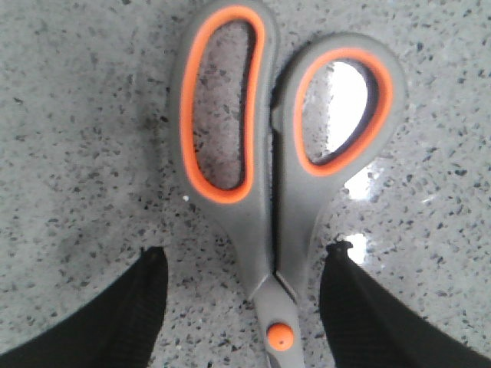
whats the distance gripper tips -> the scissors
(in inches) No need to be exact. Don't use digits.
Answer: one inch
